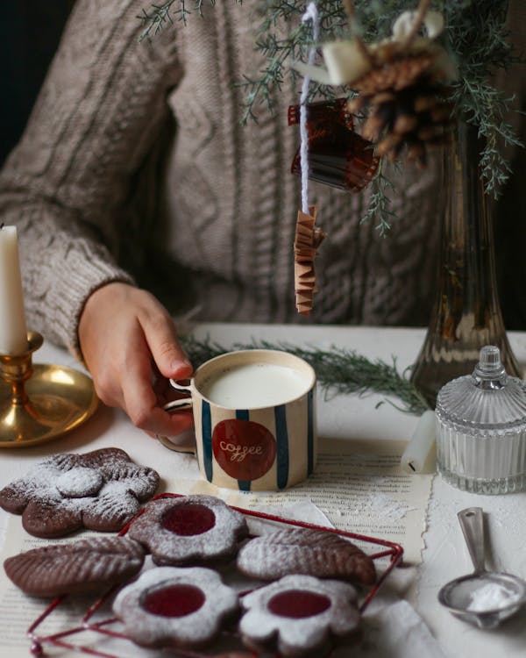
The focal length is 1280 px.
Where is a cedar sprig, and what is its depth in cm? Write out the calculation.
Pixel: (331, 371)
Edges: (182, 338), (426, 403)
Size in pixels = sqrt((426 - 182)^2 + (403 - 338)^2) = 253 px
True size ≈ 19.9 cm
Distance = focal length * true size / size in pixels = 1280 * 19.9 / 253 = 100.7 cm
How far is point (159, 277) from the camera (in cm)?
133.9
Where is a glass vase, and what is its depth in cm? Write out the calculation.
Pixel: (464, 277)
Edges: (432, 406), (469, 125)
Size in pixels = sqrt((469 - 432)^2 + (406 - 125)^2) = 283 px
True size ≈ 20.1 cm
Distance = focal length * true size / size in pixels = 1280 * 20.1 / 283 = 90.9 cm
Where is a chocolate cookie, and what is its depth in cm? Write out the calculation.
Pixel: (75, 567)
Edges: (9, 575), (144, 556)
Size in pixels = sqrt((144 - 9)^2 + (575 - 556)^2) = 136 px
True size ≈ 8.1 cm
Distance = focal length * true size / size in pixels = 1280 * 8.1 / 136 = 76.2 cm
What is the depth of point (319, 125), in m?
0.798
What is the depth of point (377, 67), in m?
0.687
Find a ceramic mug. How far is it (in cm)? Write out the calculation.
Pixel: (252, 419)
Edges: (228, 353), (277, 489)
Size in pixels = sqrt((277 - 228)^2 + (489 - 353)^2) = 145 px
True size ≈ 9.8 cm
Distance = focal length * true size / size in pixels = 1280 * 9.8 / 145 = 86.5 cm
